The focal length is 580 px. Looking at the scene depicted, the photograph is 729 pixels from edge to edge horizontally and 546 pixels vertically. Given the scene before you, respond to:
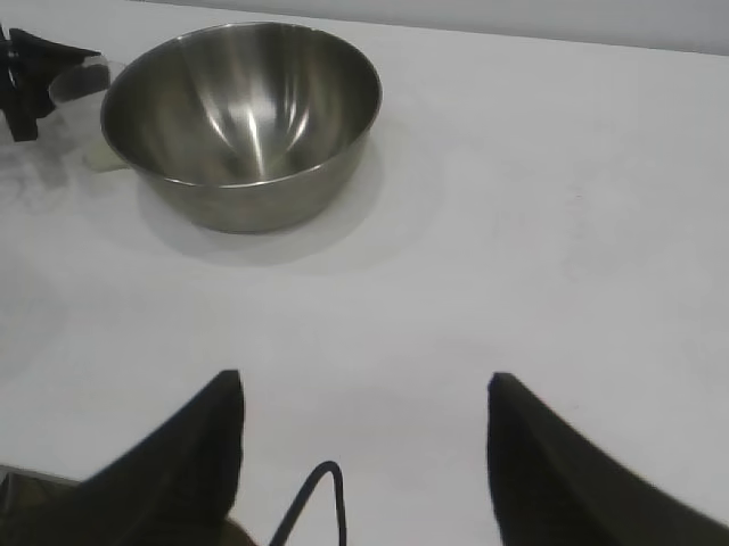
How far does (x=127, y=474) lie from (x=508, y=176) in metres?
0.454

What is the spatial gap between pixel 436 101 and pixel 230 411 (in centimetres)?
50.8

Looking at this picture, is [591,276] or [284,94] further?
[284,94]

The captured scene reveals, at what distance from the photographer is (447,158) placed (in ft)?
1.688

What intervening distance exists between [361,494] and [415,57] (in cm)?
46.3

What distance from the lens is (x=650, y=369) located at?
37.4 cm

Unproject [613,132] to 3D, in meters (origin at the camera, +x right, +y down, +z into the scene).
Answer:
(0.221, -0.116, 0.532)

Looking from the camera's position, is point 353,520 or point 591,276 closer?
point 353,520

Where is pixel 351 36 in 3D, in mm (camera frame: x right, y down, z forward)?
(-19, -252, 660)

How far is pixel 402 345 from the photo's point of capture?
1.276 ft

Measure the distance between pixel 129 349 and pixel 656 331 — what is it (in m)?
0.351

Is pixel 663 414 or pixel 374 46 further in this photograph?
pixel 374 46

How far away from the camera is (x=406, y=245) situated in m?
0.447

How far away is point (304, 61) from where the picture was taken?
516 millimetres

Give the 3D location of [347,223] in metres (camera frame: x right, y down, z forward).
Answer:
(-0.016, -0.029, 0.464)

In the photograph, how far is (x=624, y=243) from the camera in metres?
0.443

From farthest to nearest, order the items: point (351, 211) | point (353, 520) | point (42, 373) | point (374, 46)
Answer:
point (374, 46) → point (351, 211) → point (42, 373) → point (353, 520)

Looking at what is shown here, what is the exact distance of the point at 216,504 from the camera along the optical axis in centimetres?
10.3

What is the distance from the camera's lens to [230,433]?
0.109m

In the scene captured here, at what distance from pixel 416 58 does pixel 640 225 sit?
0.300 m

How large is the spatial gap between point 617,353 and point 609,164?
0.193m

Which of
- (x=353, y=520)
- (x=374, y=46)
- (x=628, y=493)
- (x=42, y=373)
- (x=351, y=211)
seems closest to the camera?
(x=628, y=493)

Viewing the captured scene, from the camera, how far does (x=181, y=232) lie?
462 mm
